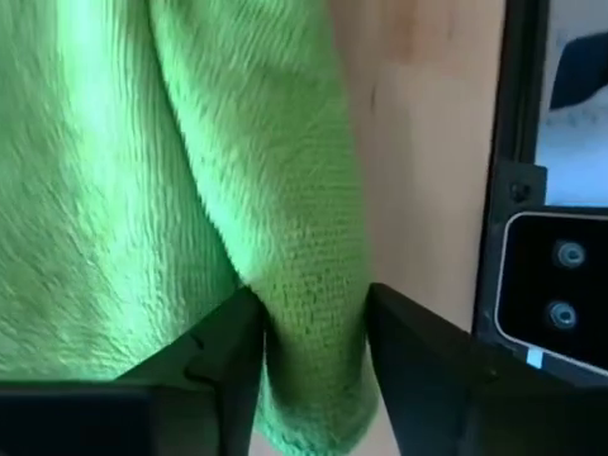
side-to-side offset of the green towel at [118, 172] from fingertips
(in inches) left 2.1in
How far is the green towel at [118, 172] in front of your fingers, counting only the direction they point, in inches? 0.4in
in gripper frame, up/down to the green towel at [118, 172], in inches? up 1.3in
